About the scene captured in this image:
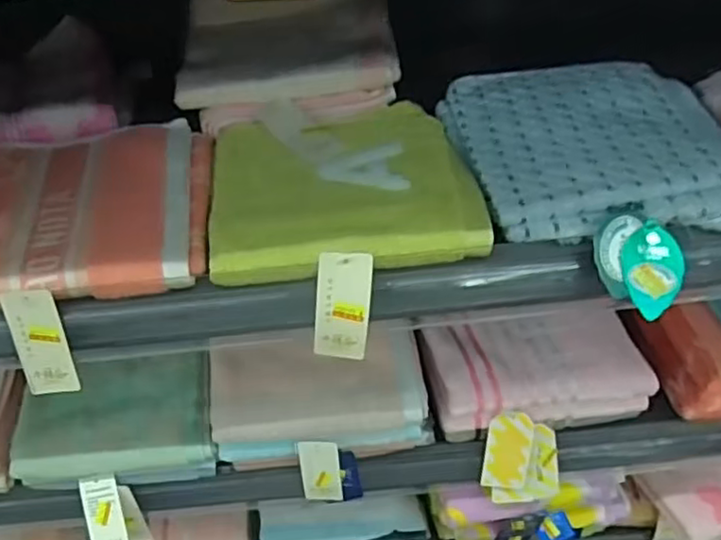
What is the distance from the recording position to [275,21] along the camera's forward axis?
59.9cm

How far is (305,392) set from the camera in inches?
22.68

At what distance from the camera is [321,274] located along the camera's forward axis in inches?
16.86

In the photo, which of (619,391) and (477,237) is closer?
(477,237)

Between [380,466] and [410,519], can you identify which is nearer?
[380,466]

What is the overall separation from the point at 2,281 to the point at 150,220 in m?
0.11

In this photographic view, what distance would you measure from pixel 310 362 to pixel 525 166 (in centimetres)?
24.3

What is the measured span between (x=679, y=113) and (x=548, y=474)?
33.2 cm

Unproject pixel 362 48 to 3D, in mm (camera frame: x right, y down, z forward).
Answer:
(0, -181, 557)

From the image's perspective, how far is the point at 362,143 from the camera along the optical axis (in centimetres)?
50.3

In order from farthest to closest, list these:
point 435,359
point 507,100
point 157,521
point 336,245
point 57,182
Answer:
1. point 157,521
2. point 435,359
3. point 507,100
4. point 57,182
5. point 336,245

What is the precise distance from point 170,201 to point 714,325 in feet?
1.48

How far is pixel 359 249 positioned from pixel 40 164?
10.85 inches

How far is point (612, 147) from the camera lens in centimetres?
49.1

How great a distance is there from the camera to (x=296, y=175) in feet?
1.57

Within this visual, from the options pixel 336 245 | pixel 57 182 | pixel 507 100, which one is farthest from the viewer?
pixel 507 100

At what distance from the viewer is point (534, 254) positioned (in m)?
0.45

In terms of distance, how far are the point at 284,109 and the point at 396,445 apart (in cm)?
31.2

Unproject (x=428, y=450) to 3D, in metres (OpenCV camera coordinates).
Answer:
(0.064, 0.173, 0.621)

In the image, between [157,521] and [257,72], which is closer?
[257,72]

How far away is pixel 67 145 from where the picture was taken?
1.710 ft

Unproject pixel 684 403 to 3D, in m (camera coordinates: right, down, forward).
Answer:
(0.303, 0.127, 0.634)

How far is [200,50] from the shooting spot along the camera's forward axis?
59.3 cm
